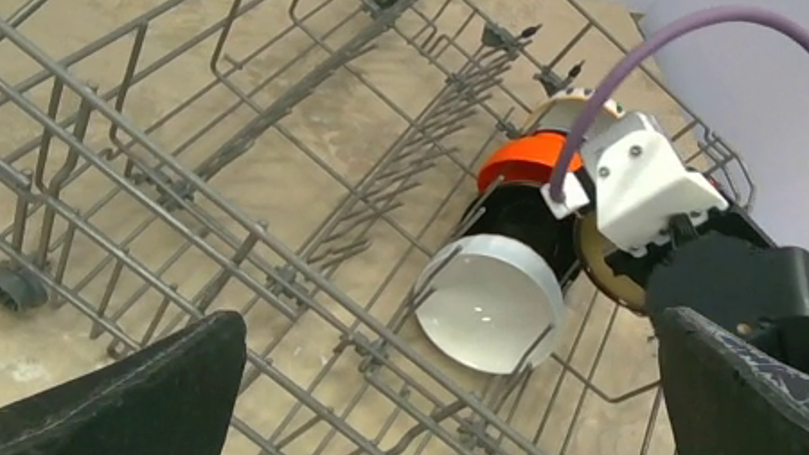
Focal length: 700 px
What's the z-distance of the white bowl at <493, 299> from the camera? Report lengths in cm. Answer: about 54.4cm
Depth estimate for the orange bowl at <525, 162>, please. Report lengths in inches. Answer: about 23.0in
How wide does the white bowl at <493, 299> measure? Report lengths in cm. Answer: about 11.5cm
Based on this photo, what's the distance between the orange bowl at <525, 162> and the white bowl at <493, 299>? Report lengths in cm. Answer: about 11.9cm
